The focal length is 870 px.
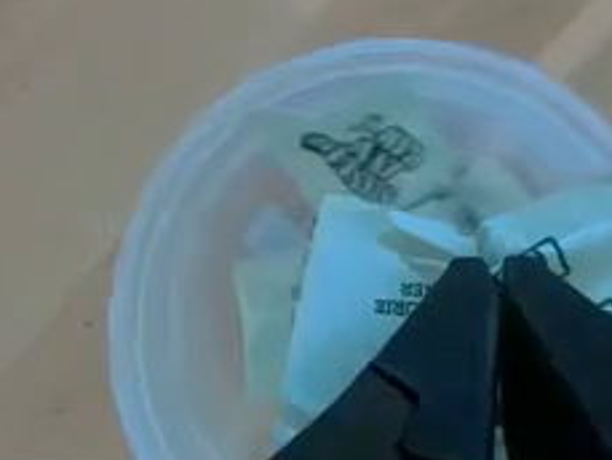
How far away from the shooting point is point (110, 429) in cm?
23.2

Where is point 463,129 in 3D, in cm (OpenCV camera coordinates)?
(2.9, -1.8, 15.6)

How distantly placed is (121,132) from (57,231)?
0.102 feet

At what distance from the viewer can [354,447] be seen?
2.47 inches

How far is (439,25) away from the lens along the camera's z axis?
21.6cm

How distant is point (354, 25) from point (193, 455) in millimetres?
112

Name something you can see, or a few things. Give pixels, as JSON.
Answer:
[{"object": "clear cup", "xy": [193, 228]}]

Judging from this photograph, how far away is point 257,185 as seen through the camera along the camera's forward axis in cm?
16.7

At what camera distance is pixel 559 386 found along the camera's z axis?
7.2 cm

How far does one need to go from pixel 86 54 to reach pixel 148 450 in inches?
4.41

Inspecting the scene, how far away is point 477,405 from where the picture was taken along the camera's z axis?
69 millimetres

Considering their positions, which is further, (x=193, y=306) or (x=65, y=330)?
(x=65, y=330)

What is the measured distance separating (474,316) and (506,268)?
0.055ft

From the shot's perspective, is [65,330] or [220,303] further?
[65,330]

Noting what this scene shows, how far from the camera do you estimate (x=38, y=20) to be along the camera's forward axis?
0.778 feet

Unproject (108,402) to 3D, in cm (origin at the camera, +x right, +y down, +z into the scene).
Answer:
(-5.0, 4.3, 23.2)

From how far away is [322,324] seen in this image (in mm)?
106
